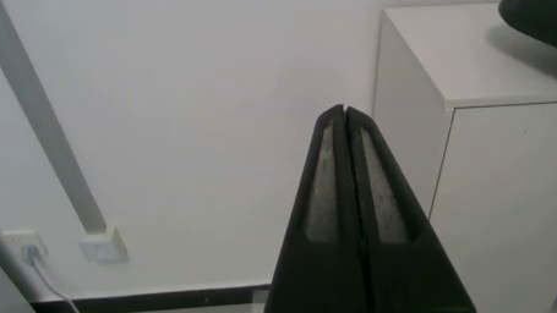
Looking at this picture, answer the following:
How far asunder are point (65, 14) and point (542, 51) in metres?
0.538

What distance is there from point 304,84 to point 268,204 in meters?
0.236

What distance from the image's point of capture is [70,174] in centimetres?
63.6

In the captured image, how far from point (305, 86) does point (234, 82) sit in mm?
99

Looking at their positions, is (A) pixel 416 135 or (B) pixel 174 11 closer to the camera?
(A) pixel 416 135

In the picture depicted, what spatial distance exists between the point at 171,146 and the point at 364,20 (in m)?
0.334

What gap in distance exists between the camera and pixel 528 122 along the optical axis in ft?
1.057

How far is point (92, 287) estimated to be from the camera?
81.8 cm

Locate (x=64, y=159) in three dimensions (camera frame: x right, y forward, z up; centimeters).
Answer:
(-31.6, 61.8, -0.4)

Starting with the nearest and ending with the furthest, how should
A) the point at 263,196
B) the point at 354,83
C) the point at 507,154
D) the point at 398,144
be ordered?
1. the point at 507,154
2. the point at 398,144
3. the point at 354,83
4. the point at 263,196

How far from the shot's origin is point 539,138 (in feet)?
1.094

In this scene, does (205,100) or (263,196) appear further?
(263,196)

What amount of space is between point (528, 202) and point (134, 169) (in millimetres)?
540

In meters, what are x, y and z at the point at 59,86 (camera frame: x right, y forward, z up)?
(-0.292, 0.554, 0.095)

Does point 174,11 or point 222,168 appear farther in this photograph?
point 222,168

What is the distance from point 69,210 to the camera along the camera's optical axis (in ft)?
2.261

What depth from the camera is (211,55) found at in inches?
20.96

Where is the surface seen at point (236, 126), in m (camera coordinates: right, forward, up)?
(-0.061, 0.599, 0.045)

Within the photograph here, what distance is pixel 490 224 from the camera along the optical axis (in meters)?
0.400

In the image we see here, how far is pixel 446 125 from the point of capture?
32.0cm

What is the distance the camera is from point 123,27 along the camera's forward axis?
0.507 meters

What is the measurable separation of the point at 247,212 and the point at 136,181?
0.616ft

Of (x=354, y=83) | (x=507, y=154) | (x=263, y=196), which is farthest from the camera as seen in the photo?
(x=263, y=196)
